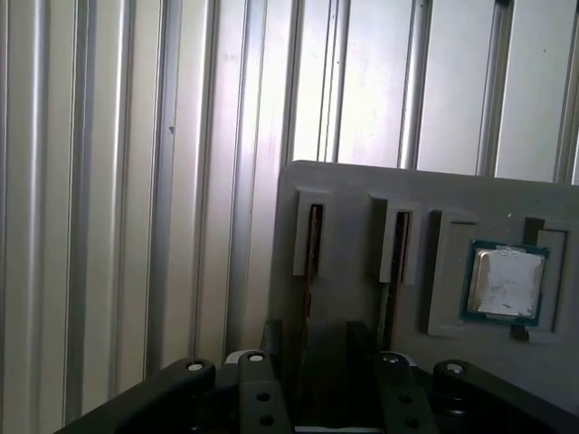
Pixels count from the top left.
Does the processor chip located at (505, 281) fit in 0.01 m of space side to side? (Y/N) N
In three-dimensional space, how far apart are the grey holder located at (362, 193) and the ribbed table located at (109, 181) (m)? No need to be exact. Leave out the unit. 0.12
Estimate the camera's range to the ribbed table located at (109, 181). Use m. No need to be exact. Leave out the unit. 0.17
